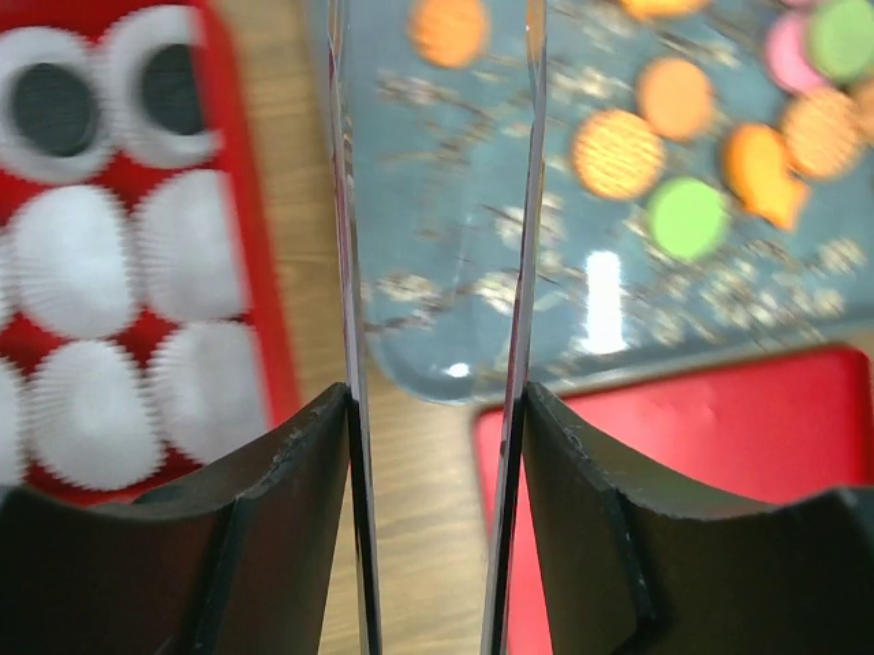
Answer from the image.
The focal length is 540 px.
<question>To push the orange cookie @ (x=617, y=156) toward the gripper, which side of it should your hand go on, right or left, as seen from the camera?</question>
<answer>right</answer>
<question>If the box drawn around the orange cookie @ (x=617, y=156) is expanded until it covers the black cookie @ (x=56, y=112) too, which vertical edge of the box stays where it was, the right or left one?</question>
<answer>right</answer>
